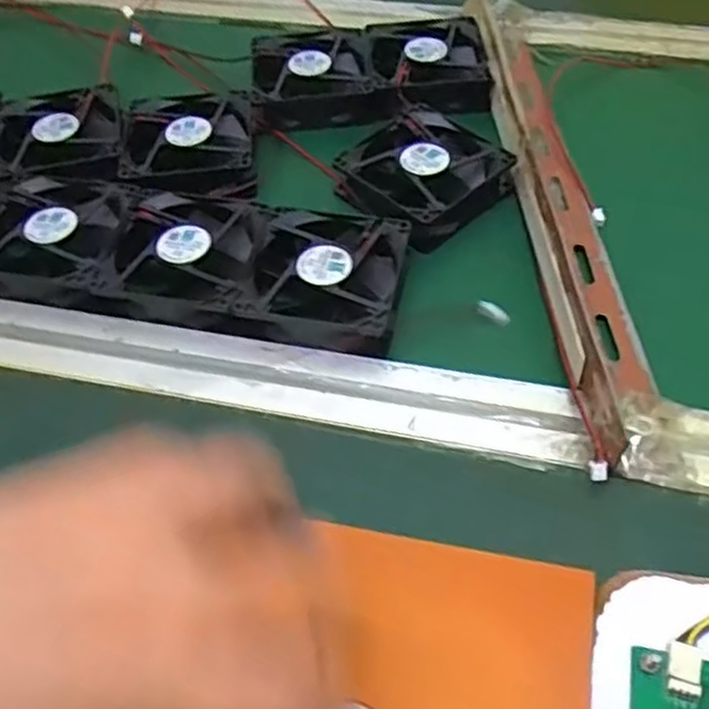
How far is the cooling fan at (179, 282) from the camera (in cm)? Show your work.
Edges: (103, 262), (251, 287)
Actual size ≈ 8.4 cm
Apparent size = √((251 − 103)² + (287 − 262)²) = 150 px
Focal length ≈ 750 px
Distance = focal length × actual size ÷ apparent size = 750 × 8.4 ÷ 150 = 42.0 cm
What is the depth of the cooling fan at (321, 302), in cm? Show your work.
Edges: (252, 266), (400, 290)
Actual size ≈ 8.0 cm
Apparent size = √((400 − 252)² + (290 − 266)²) = 150 px
Distance = focal length × actual size ÷ apparent size = 750 × 8.0 ÷ 150 = 40.0 cm
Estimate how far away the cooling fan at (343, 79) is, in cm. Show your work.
Edges: (252, 88), (395, 89)
Actual size ≈ 9.8 cm
Apparent size = √((395 − 252)² + (89 − 88)²) = 143 px
Distance = focal length × actual size ÷ apparent size = 750 × 9.8 ÷ 143 = 51.4 cm
